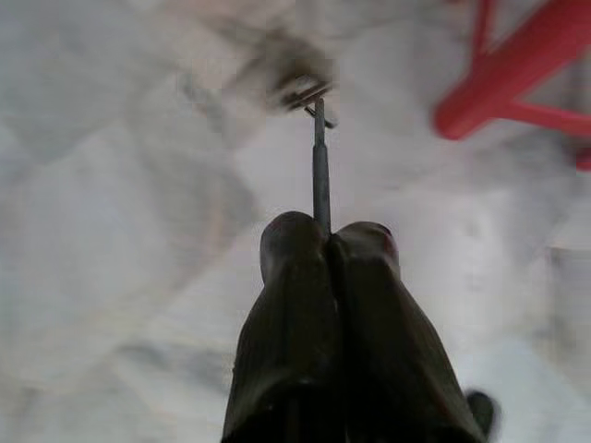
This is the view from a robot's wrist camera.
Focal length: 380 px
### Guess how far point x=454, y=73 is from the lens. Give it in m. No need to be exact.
0.79 m

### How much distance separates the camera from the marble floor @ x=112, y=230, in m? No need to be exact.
0.76 m

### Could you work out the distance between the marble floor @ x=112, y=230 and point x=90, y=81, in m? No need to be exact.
0.32 m

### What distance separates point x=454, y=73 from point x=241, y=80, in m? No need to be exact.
0.45 m

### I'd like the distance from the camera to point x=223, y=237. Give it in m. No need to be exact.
0.69 m

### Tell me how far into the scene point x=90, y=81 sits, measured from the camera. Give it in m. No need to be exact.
0.79 m

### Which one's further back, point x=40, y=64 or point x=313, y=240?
point x=40, y=64

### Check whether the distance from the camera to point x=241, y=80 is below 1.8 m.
yep

